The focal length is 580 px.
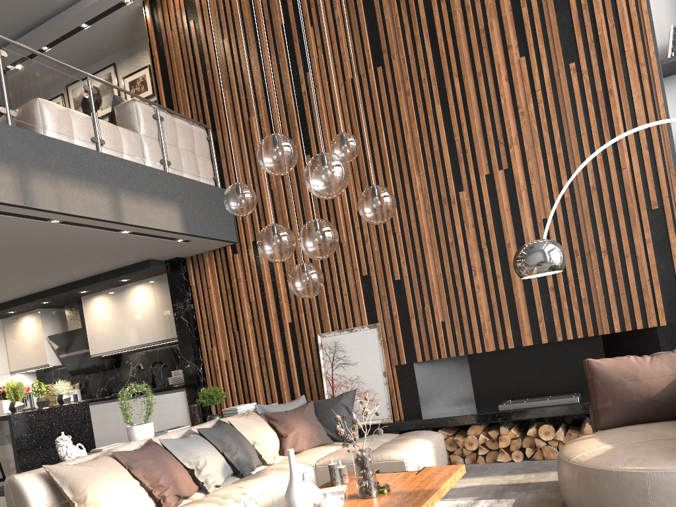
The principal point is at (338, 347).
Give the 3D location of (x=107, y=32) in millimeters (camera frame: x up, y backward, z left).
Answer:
(4025, -7370, 2943)

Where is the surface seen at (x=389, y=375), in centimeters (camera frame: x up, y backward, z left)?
(-29, -583, -52)

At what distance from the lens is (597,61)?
4852mm

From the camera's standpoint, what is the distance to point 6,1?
6.82m

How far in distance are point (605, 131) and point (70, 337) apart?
22.8ft

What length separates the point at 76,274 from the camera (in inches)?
269

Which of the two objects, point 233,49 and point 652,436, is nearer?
point 652,436

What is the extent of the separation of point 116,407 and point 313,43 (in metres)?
4.90

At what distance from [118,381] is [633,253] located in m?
6.63

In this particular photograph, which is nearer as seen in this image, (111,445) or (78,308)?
(111,445)

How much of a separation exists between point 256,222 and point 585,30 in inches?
142

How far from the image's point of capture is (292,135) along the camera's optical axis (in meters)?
6.16

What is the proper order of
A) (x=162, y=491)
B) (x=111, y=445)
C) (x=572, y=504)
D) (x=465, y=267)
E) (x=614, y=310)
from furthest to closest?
(x=465, y=267) → (x=614, y=310) → (x=111, y=445) → (x=162, y=491) → (x=572, y=504)

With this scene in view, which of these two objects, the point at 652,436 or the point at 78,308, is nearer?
the point at 652,436

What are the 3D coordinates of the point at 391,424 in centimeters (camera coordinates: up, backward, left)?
(-76, -569, -52)

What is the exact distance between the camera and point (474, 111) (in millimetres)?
5319

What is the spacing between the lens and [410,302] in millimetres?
5688

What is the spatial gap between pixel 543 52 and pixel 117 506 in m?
4.94

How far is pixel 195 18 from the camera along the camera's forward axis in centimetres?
663

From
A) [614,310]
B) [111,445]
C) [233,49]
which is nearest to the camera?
[111,445]

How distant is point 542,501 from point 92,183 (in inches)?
169

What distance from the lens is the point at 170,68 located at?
6813 millimetres

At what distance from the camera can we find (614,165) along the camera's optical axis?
4.83 meters
